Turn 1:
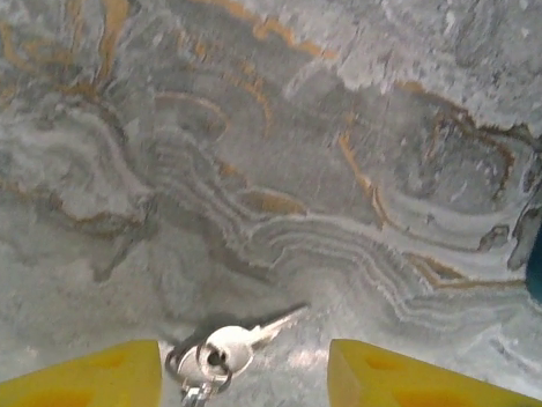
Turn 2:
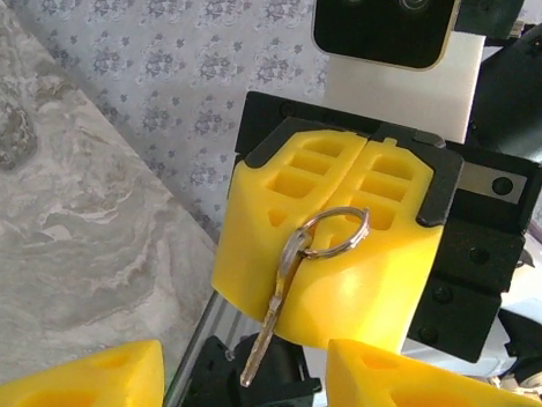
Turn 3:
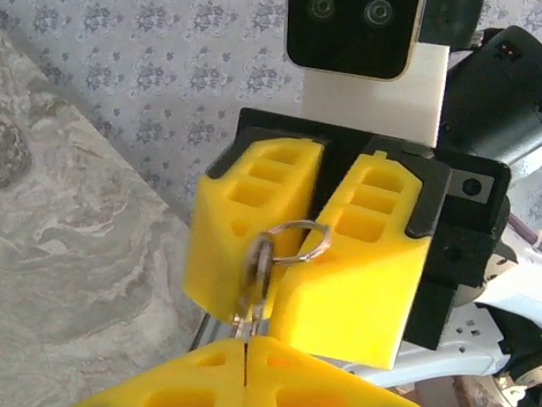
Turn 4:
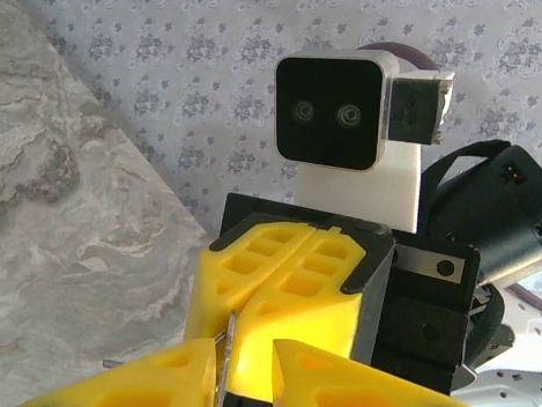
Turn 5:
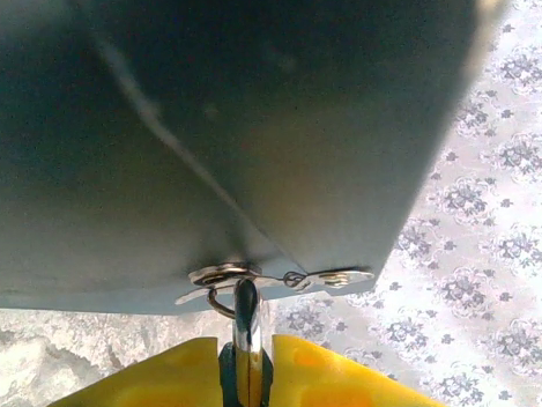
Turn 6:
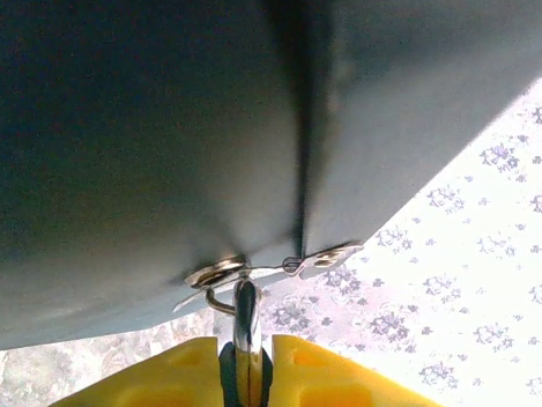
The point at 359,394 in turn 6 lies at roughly 7.1 centimeters from the camera.
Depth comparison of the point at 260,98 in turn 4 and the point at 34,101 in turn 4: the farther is the point at 260,98 in turn 4.
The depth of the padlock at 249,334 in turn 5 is 7.9 centimeters.
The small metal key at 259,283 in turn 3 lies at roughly 9.7 centimeters from the camera.
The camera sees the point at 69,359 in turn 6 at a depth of 21.0 centimeters.
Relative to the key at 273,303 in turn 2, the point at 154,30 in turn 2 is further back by 56.9 centimeters.
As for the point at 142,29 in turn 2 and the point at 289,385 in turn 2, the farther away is the point at 142,29 in turn 2.
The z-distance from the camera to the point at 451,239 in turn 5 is 59.9 centimeters.
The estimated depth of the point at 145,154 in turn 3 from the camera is 73.8 centimeters.
